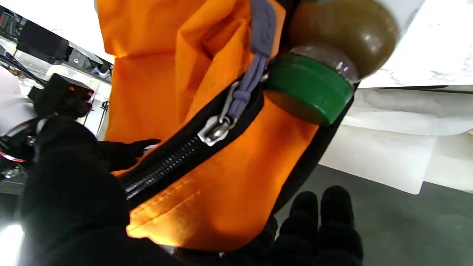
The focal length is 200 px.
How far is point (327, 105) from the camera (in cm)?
8.3
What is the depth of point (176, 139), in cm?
8.0
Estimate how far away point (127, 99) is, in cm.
20.2
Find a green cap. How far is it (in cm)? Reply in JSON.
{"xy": [306, 88], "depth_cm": 8.3}
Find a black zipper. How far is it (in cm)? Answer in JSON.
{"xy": [184, 152], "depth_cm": 8.1}
